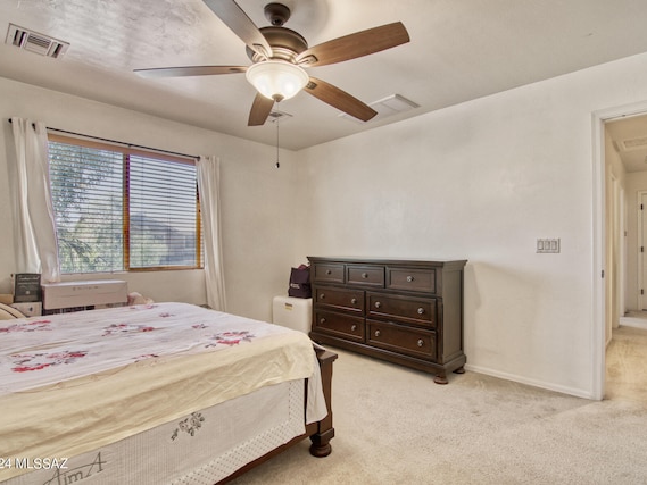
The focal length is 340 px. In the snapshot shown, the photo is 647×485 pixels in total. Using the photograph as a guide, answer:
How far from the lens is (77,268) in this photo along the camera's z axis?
322 cm

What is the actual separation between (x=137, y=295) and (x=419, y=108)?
129 inches

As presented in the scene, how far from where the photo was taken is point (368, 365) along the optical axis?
3319 mm

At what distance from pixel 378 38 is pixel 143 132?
2.90 m

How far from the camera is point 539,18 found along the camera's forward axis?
2011mm

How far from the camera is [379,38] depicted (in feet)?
5.35

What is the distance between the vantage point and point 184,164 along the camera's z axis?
396cm

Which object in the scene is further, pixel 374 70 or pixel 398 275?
pixel 398 275

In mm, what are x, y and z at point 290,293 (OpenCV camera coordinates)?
(-420, 661, 4410)

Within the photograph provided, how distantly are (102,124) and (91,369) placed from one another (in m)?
2.87

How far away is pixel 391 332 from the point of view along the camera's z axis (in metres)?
3.22

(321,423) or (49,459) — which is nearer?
(49,459)

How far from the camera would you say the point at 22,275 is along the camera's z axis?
2.81m

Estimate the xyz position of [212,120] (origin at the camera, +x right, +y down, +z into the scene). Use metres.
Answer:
(-1.22, -1.34, 3.79)

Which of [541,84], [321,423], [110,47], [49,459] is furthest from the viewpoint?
[541,84]

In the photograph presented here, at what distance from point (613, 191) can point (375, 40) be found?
4.62m

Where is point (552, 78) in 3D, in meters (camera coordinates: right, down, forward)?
(1.88, -1.35, 2.74)

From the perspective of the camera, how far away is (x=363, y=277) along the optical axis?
3475mm

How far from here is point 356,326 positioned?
3527 mm

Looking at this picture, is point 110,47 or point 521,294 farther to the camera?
point 521,294

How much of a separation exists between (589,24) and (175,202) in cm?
389

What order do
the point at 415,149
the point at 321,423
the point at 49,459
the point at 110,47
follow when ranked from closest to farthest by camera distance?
the point at 49,459, the point at 321,423, the point at 110,47, the point at 415,149

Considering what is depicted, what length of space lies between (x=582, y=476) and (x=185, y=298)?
363cm
